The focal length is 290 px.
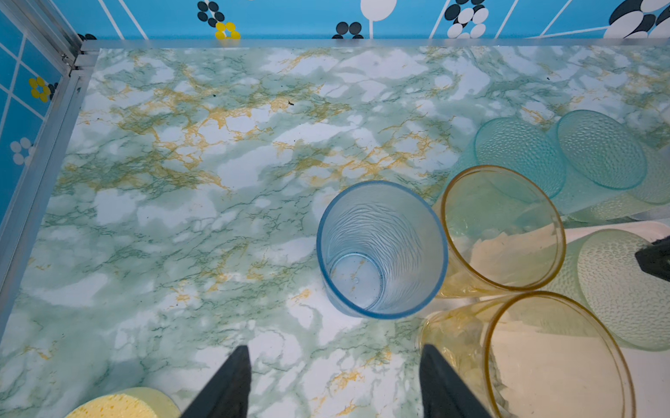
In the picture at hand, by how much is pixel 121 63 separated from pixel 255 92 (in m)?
0.194

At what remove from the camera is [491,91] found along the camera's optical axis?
423 millimetres

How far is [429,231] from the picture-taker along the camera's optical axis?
7.89 inches

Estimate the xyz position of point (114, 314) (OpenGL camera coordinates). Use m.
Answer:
(-0.214, -0.095, -0.286)

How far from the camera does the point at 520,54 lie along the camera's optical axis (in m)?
0.457

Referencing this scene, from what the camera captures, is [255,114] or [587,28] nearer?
[255,114]

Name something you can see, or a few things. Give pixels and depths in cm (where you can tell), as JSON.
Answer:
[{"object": "table", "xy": [179, 204], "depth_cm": 32.9}, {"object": "blue tumbler", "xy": [381, 249]}]

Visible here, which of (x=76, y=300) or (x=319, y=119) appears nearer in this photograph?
(x=76, y=300)

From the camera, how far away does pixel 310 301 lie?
0.992 ft

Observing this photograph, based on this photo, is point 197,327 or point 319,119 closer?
point 197,327

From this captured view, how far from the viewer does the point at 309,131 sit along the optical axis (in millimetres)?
377

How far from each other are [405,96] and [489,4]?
21.5cm

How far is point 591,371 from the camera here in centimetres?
18.0

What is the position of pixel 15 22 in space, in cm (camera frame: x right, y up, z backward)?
(-41.7, 22.6, -36.3)

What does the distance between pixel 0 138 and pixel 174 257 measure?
0.277m

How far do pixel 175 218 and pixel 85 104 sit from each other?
0.205 metres

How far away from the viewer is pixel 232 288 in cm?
30.1

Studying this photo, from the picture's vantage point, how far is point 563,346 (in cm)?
19.8
